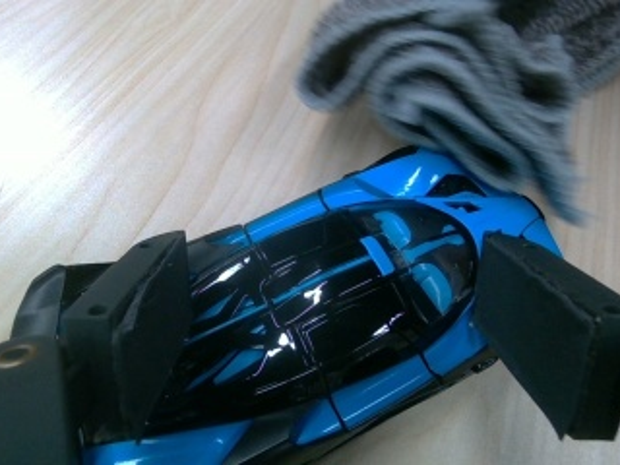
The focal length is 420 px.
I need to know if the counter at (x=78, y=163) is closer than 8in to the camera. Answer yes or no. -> yes
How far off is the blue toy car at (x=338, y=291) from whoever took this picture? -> approx. 9.3cm
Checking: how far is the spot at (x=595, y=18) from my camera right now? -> approx. 16.6cm
